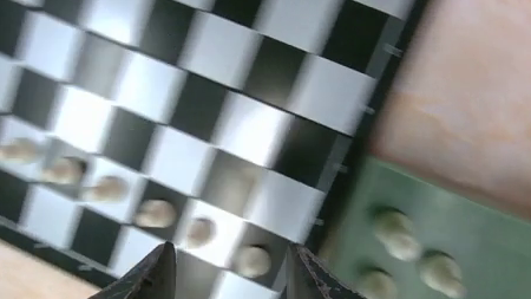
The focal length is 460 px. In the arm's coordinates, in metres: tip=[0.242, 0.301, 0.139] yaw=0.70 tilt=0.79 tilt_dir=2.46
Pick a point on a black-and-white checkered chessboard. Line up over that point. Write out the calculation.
Black-and-white checkered chessboard: pixel (187, 51)
Where the gripper would land: (270, 207)
Gap right in the picture ≈ -0.046 m
Gap up in the picture ≈ 0.085 m
Picture right, in the arm's axes = (cos(yaw), sin(yaw)) = (cos(0.70), sin(0.70)) = (0.765, 0.644)
Picture up, in the arm's axes = (-sin(yaw), cos(yaw)) = (-0.644, 0.765)
Move = gap right × picture right + gap up × picture up = -0.046 × (0.765, 0.644) + 0.085 × (-0.644, 0.765) = (-0.090, 0.035) m
New position = tip + move = (0.242, 0.301) + (-0.090, 0.035) = (0.152, 0.336) m
Distance to move = √((-0.090)² + 0.035²) = 0.097 m
Lined up already (within 0.02 m)? 0.097 ≥ 0.02, so no
